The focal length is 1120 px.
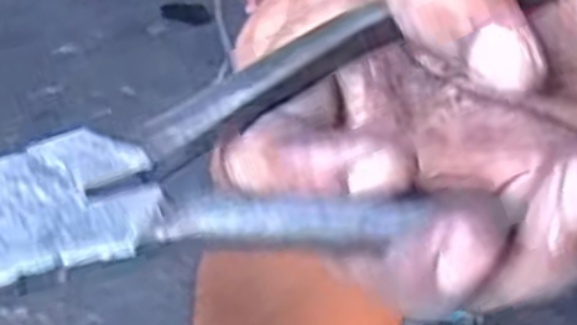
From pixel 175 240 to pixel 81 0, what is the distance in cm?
135.9

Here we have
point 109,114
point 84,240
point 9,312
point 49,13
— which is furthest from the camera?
point 49,13

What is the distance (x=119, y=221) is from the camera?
0.224 m

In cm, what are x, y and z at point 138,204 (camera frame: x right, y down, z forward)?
(-3.0, 0.8, 22.7)

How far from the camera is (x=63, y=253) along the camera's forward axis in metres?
0.219

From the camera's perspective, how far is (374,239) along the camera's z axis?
236 mm

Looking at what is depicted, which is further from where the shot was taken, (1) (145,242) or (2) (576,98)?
(2) (576,98)

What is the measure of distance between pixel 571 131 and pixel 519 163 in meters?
0.018

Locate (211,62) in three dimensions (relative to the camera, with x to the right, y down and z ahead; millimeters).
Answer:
(-96, -126, 1405)

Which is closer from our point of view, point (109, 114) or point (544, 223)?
point (544, 223)

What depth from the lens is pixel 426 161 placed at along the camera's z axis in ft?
0.906

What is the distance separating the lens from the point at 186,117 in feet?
0.783

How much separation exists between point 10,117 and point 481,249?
1.102 m

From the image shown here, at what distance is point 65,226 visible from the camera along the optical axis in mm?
221

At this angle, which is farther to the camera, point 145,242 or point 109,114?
point 109,114

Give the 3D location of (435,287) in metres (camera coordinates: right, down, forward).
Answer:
(0.030, 0.026, 0.232)

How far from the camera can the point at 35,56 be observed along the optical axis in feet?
4.562

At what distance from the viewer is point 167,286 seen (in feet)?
3.561

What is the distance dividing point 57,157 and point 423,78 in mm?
98

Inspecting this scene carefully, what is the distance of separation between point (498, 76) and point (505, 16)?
0.013m

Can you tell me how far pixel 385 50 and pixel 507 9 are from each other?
3.6 cm

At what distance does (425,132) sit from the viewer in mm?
277

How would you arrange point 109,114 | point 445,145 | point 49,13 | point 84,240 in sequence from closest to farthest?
1. point 84,240
2. point 445,145
3. point 109,114
4. point 49,13
